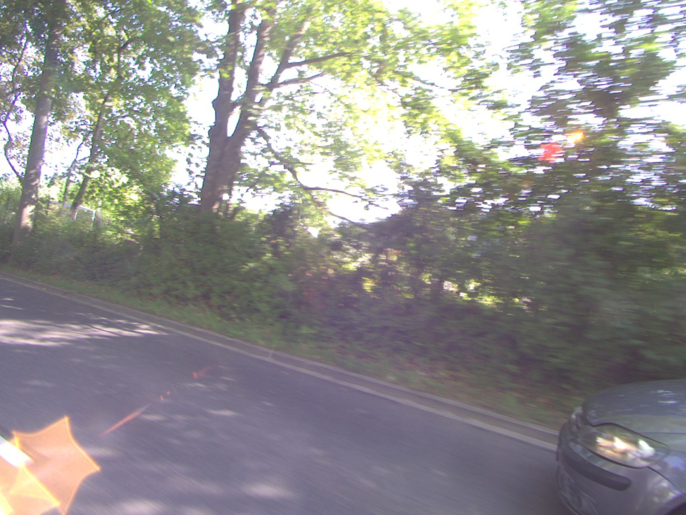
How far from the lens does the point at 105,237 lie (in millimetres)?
11701

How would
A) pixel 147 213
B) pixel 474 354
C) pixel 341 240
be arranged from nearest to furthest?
pixel 474 354 < pixel 341 240 < pixel 147 213

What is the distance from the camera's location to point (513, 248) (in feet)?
17.4

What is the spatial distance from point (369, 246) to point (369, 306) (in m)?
0.93

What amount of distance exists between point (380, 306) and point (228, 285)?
3309mm

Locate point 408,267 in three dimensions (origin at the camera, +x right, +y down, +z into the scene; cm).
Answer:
(108, 16, 685)

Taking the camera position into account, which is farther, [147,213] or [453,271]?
[147,213]

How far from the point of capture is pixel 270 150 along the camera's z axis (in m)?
7.92

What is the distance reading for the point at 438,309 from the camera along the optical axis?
238 inches

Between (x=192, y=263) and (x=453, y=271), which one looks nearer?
(x=453, y=271)

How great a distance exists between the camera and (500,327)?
562cm

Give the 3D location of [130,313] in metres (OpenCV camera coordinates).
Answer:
(-4.07, 1.05, 8.37)

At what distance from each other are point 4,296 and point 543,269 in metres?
9.91

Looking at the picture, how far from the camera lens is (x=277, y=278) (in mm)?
7764

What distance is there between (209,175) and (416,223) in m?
4.88

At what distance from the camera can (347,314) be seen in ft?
22.3

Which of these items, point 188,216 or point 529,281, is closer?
point 529,281

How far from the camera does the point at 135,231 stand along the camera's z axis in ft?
38.4

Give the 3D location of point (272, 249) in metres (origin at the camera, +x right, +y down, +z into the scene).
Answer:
(-1.33, -0.13, 8.13)

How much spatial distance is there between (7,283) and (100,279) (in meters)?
1.99

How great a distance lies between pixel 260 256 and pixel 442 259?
364 cm

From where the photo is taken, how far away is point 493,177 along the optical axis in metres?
6.07

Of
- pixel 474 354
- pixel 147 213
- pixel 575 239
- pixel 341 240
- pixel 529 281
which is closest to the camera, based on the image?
pixel 575 239
